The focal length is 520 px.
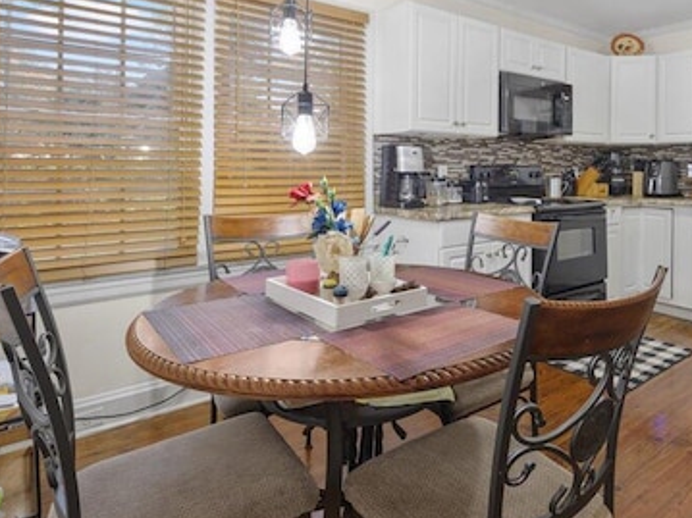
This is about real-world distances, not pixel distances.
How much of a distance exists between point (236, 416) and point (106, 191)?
1386 mm

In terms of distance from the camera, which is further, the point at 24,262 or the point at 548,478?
the point at 24,262

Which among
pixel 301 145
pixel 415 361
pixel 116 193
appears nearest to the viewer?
pixel 415 361

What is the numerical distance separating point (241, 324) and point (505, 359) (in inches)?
26.2

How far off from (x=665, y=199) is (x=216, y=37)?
136 inches

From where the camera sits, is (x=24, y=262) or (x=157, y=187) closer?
(x=24, y=262)

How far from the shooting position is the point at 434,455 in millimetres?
1270

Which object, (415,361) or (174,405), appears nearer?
(415,361)

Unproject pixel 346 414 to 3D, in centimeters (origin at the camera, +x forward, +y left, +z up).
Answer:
(134, -1, -37)

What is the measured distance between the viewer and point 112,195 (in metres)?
2.55

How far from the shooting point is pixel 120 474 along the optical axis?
4.40 feet

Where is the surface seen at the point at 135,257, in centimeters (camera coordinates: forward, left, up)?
(263, 94, 3)

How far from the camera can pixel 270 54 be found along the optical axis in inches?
111

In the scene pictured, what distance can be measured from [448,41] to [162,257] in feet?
6.73

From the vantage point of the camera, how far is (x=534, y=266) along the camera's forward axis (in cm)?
327

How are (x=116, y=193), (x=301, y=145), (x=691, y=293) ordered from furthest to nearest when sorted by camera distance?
(x=691, y=293)
(x=116, y=193)
(x=301, y=145)

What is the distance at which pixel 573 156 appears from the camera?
4.37m

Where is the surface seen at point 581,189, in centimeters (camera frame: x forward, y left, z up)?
(421, -205, 60)

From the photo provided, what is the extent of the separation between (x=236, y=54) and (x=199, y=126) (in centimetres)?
42

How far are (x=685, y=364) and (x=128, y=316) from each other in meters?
2.96

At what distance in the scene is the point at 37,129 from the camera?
2.36 m

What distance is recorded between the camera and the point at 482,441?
1300 millimetres

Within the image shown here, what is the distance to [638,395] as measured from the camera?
2496 millimetres
